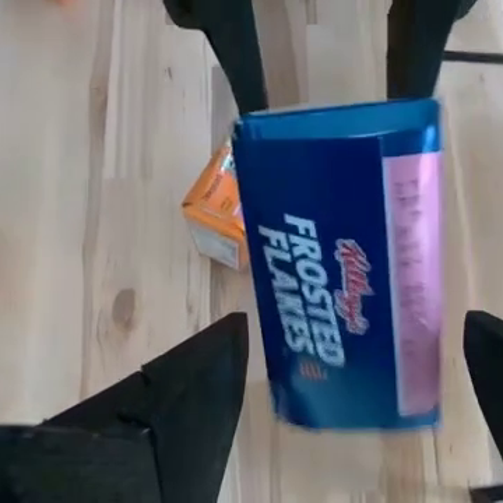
Would taping a card over the right half of the image leave the blue cereal box at (336,165) mostly uncovered?

No.

Suppose the image is cut down the middle and the two halves trade places. Would the part of the blue cereal box at (336,165) then sit in the left-hand half?

Yes.

